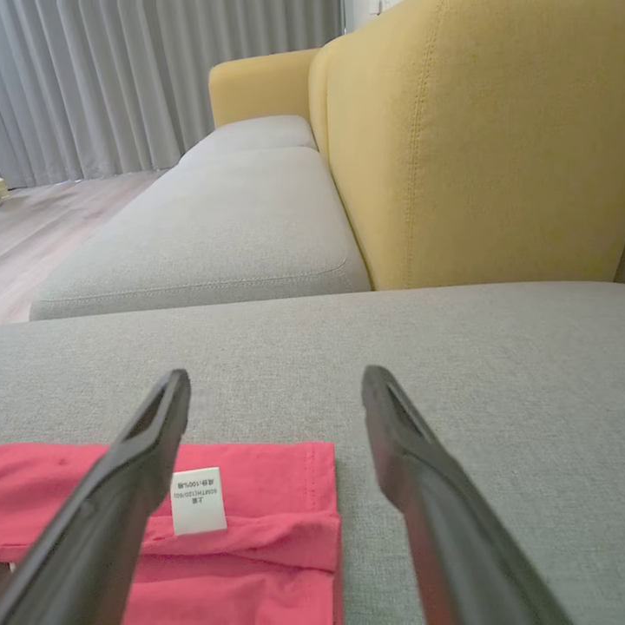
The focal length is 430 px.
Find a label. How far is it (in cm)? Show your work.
Pixel: (197, 487)
Edges: (192, 470), (201, 532)
Size in the image = √((201 - 192)² + (532 - 470)²) = 63 px
Actual size ≈ 3.0 cm
Depth = focal length × actual size / size in the image = 430 × 3.0 / 63 = 20.5 cm
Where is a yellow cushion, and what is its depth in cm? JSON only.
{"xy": [495, 94], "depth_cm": 44.8}
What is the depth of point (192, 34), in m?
3.143
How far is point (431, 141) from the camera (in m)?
0.486
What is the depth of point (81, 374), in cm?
38.2
